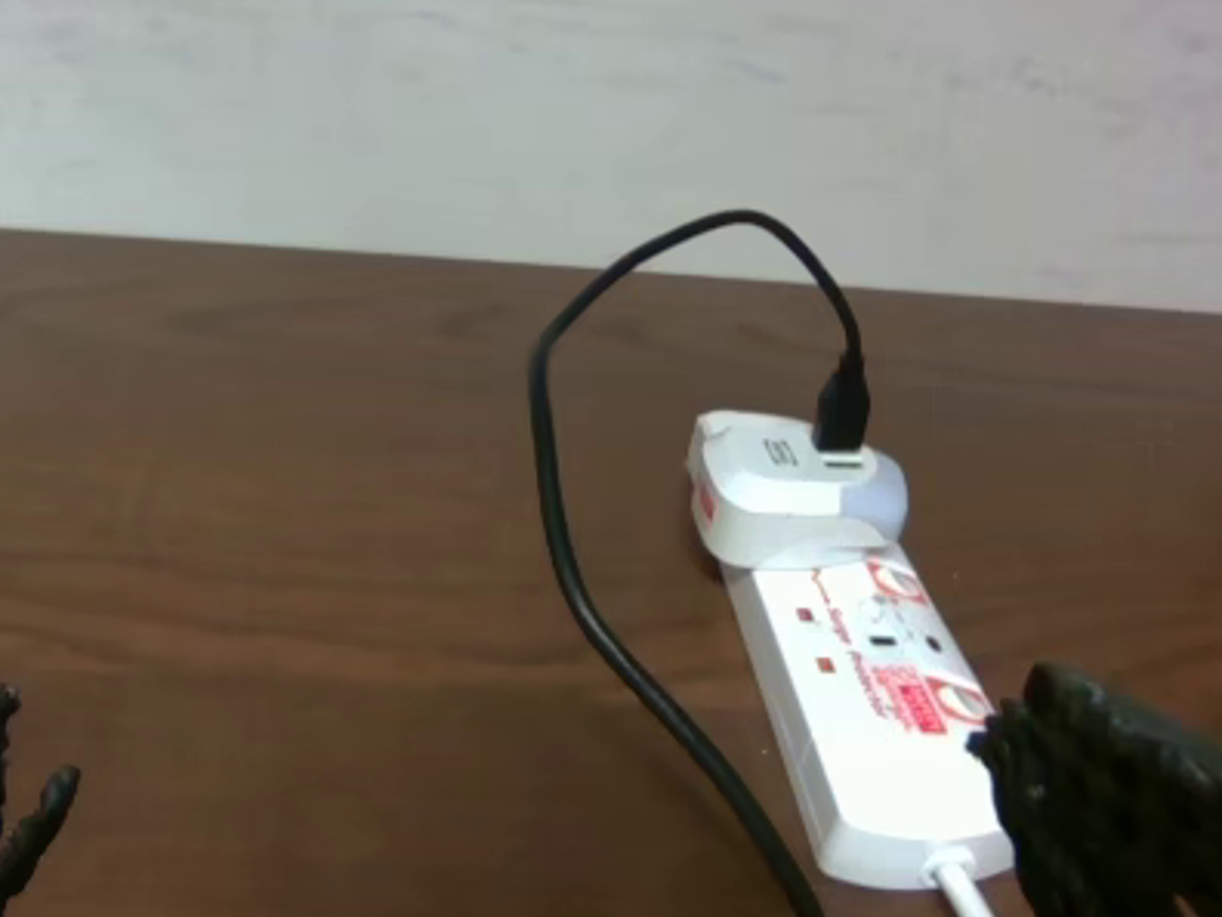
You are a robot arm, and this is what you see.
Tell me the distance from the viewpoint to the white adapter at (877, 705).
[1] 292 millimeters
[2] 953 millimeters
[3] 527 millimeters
[1]
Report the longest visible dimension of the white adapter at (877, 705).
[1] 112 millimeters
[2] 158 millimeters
[2]
